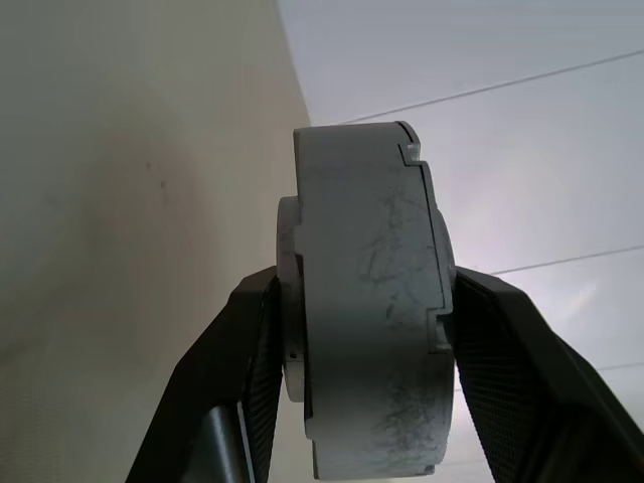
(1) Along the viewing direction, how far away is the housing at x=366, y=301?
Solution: 76 millimeters.
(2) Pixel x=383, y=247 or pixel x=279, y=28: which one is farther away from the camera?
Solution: Pixel x=279, y=28.
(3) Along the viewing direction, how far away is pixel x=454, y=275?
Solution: 84 millimeters.
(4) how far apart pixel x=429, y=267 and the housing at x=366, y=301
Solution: 15 millimeters.
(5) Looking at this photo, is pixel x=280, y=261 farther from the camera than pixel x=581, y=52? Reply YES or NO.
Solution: NO.
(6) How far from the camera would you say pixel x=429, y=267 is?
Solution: 79 millimeters.
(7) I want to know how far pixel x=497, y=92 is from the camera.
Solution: 591 millimeters.
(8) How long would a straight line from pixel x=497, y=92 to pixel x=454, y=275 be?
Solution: 605 millimeters.
